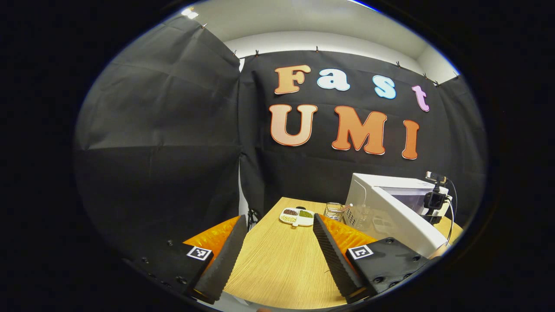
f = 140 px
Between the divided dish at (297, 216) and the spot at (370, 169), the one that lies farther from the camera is the spot at (370, 169).
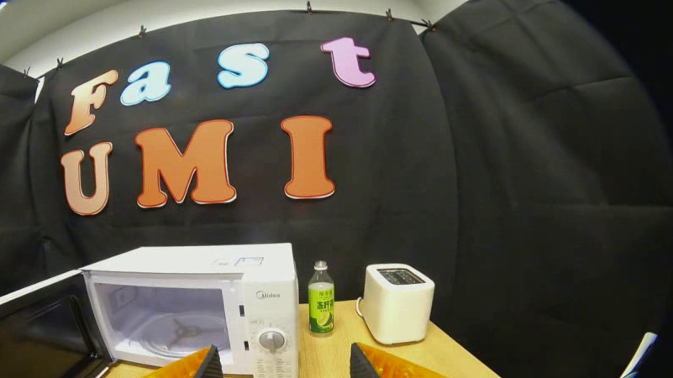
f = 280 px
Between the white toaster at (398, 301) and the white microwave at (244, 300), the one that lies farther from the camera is the white toaster.
